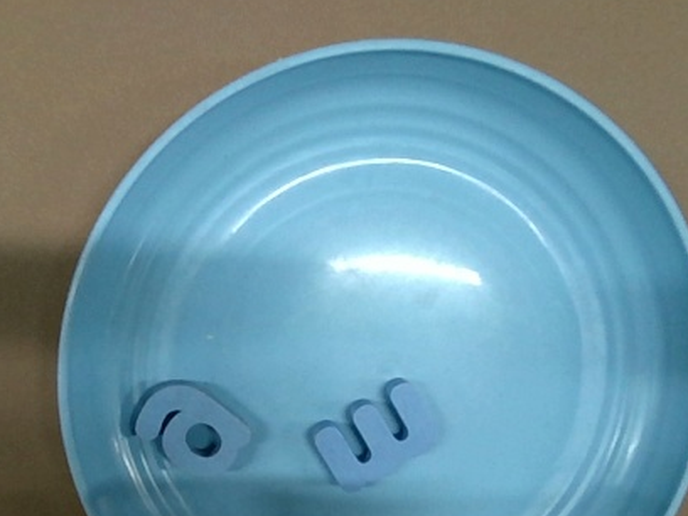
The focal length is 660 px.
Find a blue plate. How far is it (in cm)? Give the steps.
Position in the image: (380, 215)
Opposite edges: (85, 503), (685, 225)
Size in pixels = √((685 - 85)² + (503 - 225)²) = 661 px
Real size ≈ 19.6 cm
Depth = focal length · real size / size in pixels = 660 · 19.6 / 661 = 19.6 cm
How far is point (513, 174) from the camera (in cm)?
20.5
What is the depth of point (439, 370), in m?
0.213
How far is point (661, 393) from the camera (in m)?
0.208
